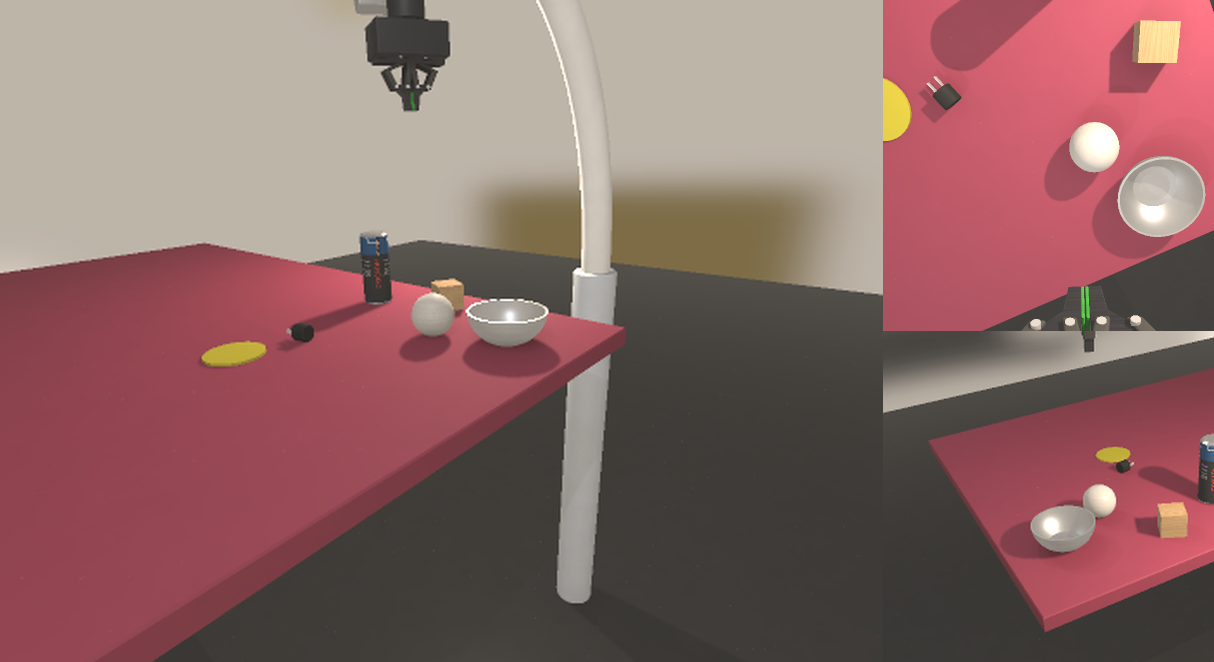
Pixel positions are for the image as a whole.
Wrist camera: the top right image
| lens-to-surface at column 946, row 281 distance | 58.1 centimeters |
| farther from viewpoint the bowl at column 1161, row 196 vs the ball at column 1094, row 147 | the bowl |
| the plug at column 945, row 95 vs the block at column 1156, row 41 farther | the plug |
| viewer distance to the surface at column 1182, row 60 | 43.5 centimeters |
